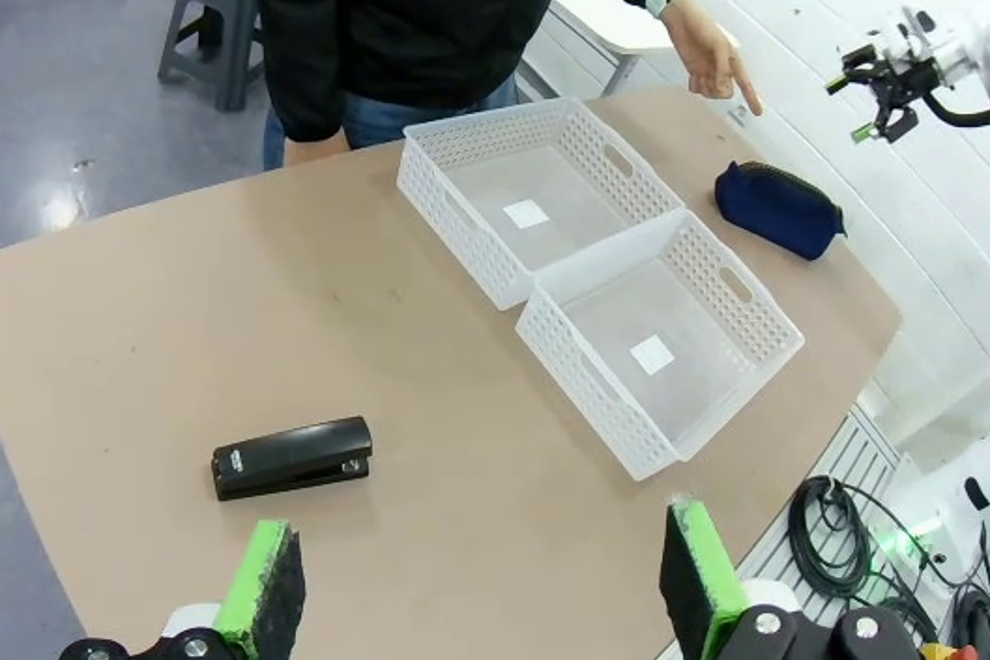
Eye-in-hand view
Which arrow key, left or right, moves a cursor on this image from the dark navy pouch toward the black stapler?
A) left B) right

A

If someone behind the camera can't find the dark navy pouch, should I say check to the left or right of the black stapler?
A) right B) left

A

